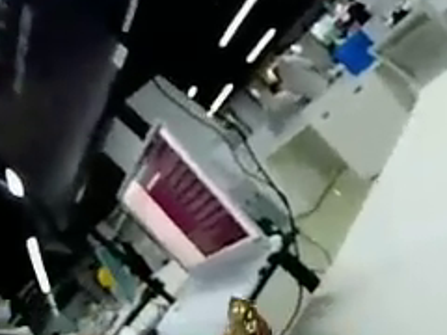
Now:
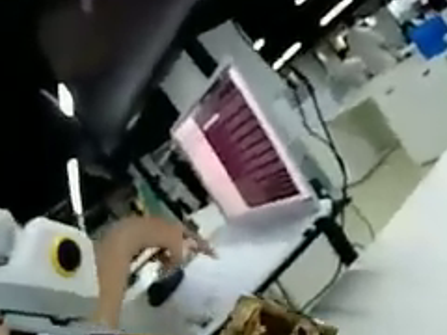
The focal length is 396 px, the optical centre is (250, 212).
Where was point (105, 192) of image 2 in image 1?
[68, 265]
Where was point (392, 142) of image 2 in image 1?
[337, 164]
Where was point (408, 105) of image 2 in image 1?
[346, 124]
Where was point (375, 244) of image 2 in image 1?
[333, 267]
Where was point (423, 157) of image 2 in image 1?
[370, 172]
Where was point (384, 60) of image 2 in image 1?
[317, 84]
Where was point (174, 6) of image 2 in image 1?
[97, 79]
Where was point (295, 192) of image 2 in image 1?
[244, 235]
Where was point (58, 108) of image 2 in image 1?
[9, 191]
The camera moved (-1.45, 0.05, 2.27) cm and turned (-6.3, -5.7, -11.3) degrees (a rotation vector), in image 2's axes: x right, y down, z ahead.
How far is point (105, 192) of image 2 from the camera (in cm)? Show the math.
Match in image 1: (68, 265)
Lens distortion: too large to triangulate
Depth ~ 451.1 cm
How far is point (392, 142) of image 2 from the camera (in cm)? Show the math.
Match in image 1: (337, 164)
Lens distortion: too large to triangulate
Depth ~ 359.6 cm
